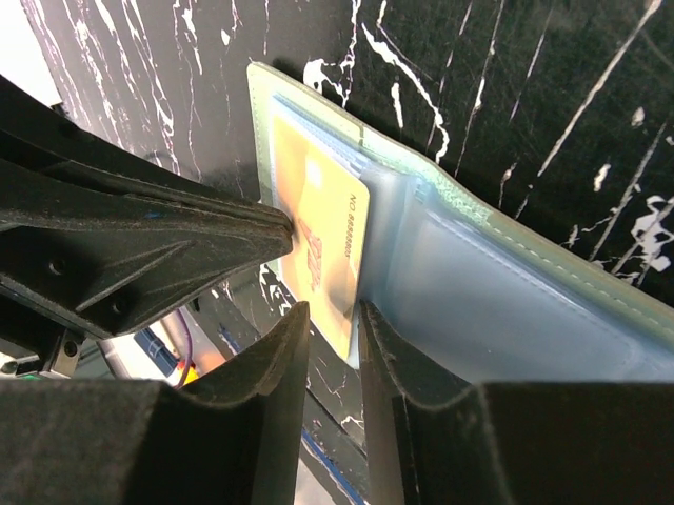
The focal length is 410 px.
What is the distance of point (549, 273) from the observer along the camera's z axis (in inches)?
3.50

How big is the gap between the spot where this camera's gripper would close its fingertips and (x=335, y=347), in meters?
0.03

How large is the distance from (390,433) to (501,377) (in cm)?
5.9

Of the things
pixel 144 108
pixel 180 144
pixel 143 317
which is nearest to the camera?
pixel 143 317

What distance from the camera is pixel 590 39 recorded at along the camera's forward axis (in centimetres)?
6.9

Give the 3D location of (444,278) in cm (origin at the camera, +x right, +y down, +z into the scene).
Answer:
(2.9, 0.6, 11.3)

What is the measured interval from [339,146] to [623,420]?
0.336 feet

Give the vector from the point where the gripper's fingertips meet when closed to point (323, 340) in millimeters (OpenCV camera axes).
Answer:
(-6, 23, 64)

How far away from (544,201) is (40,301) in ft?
0.51

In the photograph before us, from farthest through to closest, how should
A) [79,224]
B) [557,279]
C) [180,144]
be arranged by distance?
[180,144] → [79,224] → [557,279]

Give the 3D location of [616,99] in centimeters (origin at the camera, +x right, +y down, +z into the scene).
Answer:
(4.8, -2.7, 7.0)

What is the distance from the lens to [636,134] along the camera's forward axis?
70mm

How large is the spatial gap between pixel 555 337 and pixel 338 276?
0.241 ft

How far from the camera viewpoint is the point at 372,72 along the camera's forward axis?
0.360 ft

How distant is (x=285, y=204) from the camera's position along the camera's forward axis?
16.4cm

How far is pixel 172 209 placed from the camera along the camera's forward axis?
139 mm

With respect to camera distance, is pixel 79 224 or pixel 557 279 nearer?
pixel 557 279

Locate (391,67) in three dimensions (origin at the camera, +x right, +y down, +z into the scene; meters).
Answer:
(0.014, -0.048, 0.104)

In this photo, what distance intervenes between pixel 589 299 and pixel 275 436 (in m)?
0.07

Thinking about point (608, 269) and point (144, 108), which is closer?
point (608, 269)

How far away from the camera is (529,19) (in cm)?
7.5

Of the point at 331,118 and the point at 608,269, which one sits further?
the point at 331,118

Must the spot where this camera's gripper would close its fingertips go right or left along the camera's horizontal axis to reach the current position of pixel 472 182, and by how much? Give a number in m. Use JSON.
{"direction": "right", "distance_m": 0.034}

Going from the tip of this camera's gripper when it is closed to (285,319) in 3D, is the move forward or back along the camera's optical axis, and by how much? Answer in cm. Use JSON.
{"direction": "back", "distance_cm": 2.6}

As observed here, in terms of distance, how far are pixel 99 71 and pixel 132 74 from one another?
8.8cm

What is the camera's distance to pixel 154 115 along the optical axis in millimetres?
269

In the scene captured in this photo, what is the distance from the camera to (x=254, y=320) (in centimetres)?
29.5
